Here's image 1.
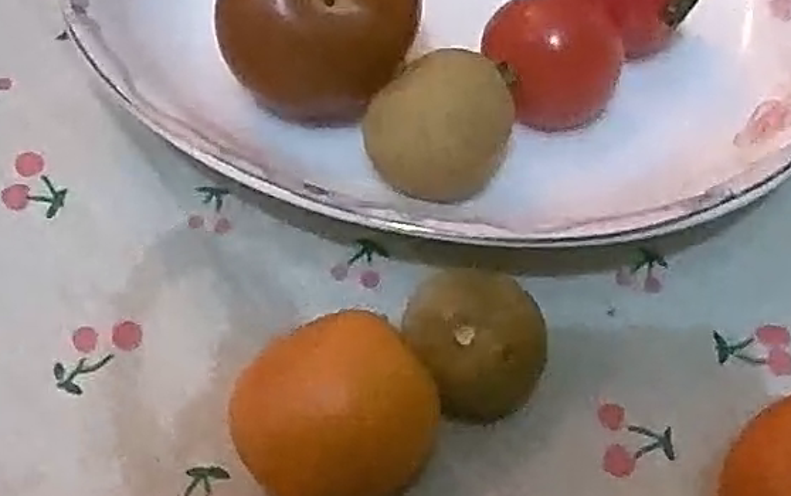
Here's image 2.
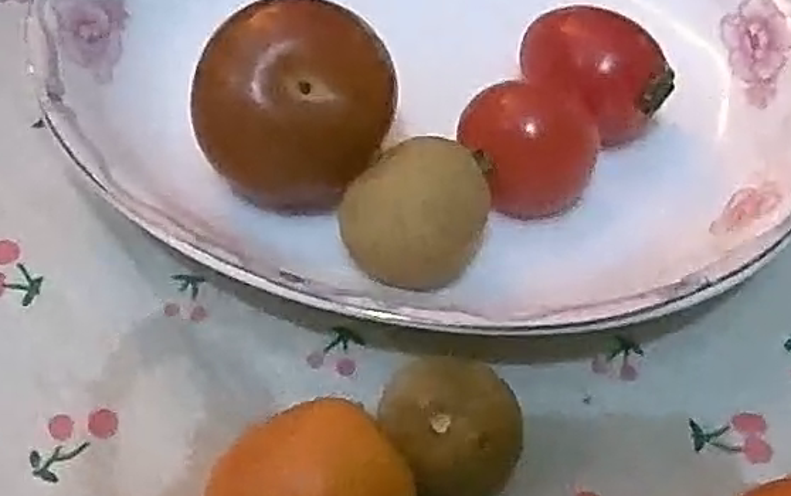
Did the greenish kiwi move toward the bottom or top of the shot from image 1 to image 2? bottom
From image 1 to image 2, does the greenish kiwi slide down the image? yes
